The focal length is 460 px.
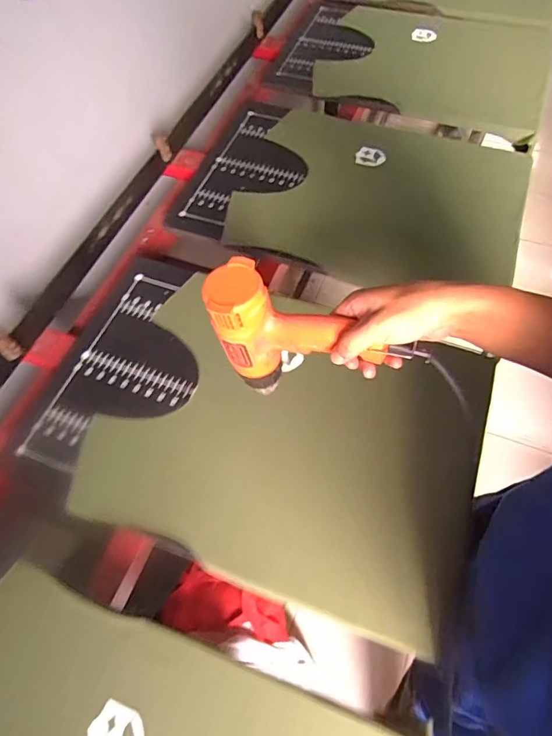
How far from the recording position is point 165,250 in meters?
0.867

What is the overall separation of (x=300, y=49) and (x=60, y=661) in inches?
47.18

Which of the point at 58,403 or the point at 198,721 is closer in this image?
the point at 198,721

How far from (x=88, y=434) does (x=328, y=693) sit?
2.959 feet

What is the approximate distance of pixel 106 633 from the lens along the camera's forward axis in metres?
0.498

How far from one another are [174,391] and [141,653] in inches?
12.32

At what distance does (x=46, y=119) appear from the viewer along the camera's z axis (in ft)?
2.889

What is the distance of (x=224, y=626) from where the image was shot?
111.5 cm

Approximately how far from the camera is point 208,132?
101.2 centimetres

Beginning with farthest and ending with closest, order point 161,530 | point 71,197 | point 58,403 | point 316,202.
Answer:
point 71,197 → point 316,202 → point 58,403 → point 161,530

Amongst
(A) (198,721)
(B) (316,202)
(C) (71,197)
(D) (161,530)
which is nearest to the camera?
(A) (198,721)

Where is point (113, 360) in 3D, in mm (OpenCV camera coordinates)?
(-238, -11, 668)

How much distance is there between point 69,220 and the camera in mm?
1014

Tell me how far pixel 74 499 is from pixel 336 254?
2.095 feet

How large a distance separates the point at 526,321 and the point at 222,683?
47.0 cm

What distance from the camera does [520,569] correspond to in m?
0.363

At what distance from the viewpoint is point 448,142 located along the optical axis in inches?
34.08

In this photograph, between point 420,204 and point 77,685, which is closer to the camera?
point 77,685

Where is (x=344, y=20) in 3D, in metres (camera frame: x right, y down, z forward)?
(0.166, -0.843, 1.109)

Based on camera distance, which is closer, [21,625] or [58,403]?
[21,625]

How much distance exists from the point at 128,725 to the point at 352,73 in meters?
1.282

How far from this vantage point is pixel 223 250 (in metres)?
0.796

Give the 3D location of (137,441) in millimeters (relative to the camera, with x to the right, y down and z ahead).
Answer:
(-182, 97, 602)
